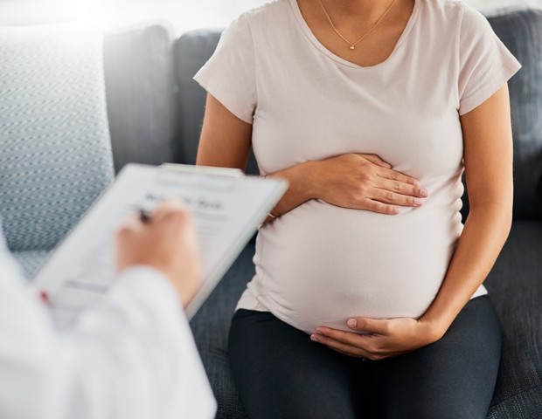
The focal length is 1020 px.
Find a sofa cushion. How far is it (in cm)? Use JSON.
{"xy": [141, 95], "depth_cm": 181.5}
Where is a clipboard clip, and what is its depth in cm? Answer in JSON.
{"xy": [199, 176], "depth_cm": 117.7}
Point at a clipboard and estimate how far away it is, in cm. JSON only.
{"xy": [142, 190], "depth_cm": 118.3}
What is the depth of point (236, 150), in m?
1.564
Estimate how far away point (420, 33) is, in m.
1.490
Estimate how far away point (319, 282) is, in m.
1.448
